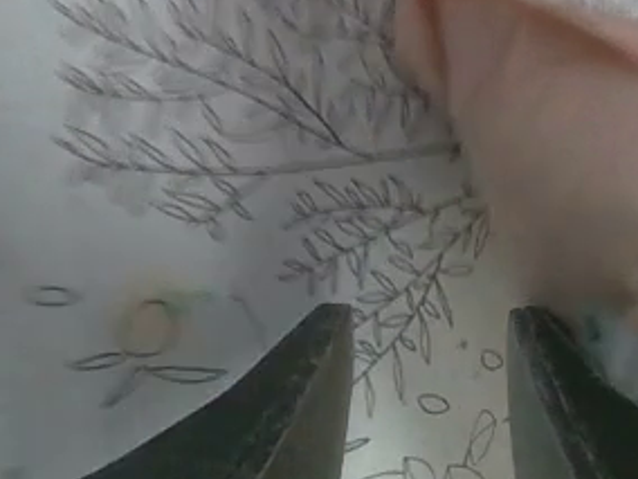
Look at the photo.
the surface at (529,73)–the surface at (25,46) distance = 7 cm
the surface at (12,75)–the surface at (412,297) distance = 8 cm
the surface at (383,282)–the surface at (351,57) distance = 4 cm
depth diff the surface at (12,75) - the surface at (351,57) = -3 cm
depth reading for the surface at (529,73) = 14 cm
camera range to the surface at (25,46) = 13 cm
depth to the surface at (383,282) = 16 cm
